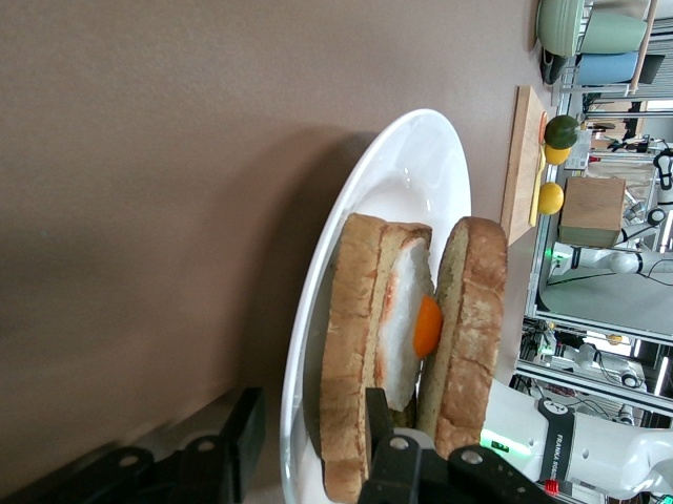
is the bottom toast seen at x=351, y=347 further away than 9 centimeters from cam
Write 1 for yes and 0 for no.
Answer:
1
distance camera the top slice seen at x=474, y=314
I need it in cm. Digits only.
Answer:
16.9
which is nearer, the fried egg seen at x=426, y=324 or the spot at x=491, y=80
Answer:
fried egg seen at x=426, y=324
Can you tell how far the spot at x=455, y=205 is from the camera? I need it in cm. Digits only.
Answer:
27.1
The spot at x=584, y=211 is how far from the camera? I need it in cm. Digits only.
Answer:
261.3
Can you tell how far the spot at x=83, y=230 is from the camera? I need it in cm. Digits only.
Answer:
9.7
